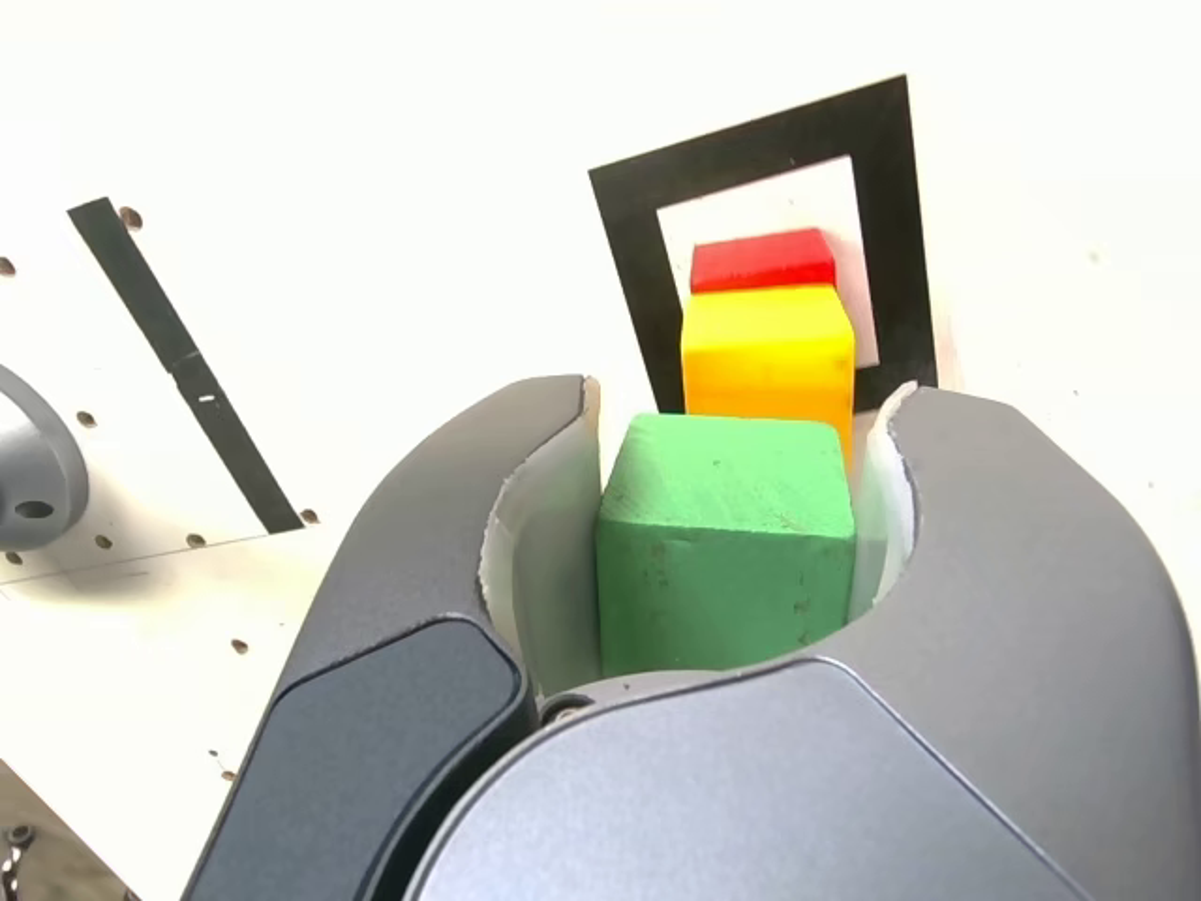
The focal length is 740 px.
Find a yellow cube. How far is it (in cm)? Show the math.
Location: (764, 355)
Edge pixels: (684, 377), (852, 377)
Size in pixels = 852 - 684 = 168 px
True size: about 4.0 cm
Depth = focal length * true size / size in pixels = 740 * 4.0 / 168 = 17.6 cm
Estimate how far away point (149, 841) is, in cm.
48.9
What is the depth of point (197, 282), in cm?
27.6
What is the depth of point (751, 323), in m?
0.184
